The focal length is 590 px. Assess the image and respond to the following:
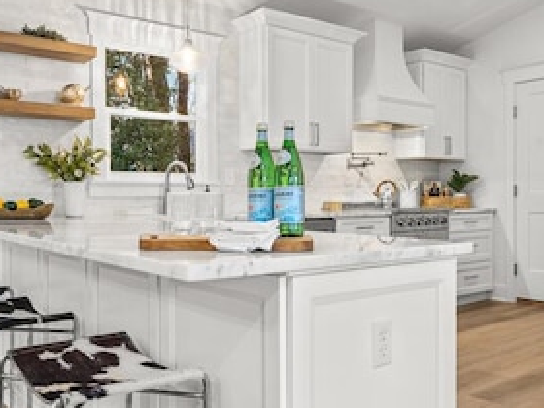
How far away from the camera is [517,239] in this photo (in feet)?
19.6

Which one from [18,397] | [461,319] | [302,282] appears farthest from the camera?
[461,319]

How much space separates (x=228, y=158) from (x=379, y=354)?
3.45m

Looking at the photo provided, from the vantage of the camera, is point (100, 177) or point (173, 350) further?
point (100, 177)

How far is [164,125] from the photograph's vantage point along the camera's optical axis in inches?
179

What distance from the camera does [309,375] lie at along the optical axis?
134cm

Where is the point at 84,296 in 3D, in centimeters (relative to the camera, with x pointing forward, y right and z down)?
(222, -72, 35)

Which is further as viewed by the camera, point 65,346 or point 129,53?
point 129,53

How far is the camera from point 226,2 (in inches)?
186

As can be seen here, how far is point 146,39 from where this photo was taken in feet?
14.3

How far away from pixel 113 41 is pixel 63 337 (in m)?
2.45

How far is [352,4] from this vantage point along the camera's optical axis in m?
5.23

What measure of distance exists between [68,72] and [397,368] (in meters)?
3.21

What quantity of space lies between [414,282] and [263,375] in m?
0.50

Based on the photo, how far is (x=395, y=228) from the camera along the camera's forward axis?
17.3 feet

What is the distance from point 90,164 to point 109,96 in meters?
0.69

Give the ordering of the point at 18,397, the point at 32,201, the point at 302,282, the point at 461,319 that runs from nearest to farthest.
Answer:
the point at 302,282 → the point at 18,397 → the point at 32,201 → the point at 461,319

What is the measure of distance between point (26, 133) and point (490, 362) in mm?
3317

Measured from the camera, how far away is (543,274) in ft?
19.1

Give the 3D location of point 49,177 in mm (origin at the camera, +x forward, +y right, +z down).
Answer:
(3833, -1458, -169)

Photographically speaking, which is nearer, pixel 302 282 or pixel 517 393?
pixel 302 282

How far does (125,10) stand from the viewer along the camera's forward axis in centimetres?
425

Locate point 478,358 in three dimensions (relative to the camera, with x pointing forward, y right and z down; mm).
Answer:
(3910, 1350, 1015)
